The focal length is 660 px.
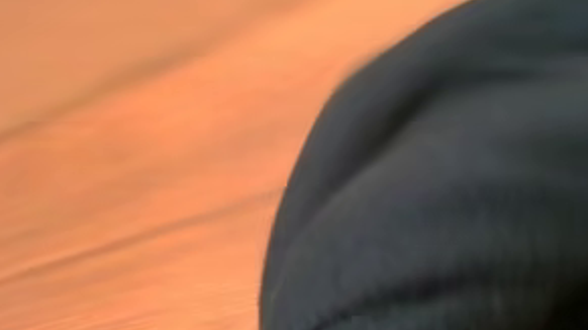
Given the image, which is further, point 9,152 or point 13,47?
point 9,152

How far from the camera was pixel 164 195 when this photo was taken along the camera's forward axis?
0.577m

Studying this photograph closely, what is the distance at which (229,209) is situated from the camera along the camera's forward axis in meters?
0.538

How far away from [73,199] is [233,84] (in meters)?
0.197

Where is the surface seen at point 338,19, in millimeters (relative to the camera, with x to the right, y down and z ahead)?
(37, -122, 551)

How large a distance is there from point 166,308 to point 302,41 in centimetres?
25.0

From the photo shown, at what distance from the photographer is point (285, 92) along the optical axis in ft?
1.808

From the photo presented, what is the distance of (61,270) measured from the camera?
23.85 inches

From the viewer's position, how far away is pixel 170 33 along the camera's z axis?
0.594m

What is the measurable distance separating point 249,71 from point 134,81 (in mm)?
137

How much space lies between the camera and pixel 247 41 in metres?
0.592

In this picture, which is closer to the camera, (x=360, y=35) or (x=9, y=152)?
(x=360, y=35)

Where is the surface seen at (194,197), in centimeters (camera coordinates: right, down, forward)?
(-8.5, 2.7, 55.9)

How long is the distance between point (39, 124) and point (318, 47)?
1.088ft

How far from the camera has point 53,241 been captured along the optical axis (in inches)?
24.59

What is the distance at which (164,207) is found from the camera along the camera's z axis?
0.572m

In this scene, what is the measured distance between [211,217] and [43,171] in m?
0.227

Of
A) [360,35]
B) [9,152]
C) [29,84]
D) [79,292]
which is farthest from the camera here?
[9,152]

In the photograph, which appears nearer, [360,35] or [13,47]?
[360,35]

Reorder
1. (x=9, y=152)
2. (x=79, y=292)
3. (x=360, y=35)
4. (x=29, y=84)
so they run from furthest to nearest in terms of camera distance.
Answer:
(x=9, y=152)
(x=29, y=84)
(x=79, y=292)
(x=360, y=35)

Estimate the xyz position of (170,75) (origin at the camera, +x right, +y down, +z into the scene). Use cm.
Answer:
(-11.8, -8.5, 62.4)

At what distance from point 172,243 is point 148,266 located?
0.030 meters

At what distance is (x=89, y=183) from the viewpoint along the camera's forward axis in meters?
0.627
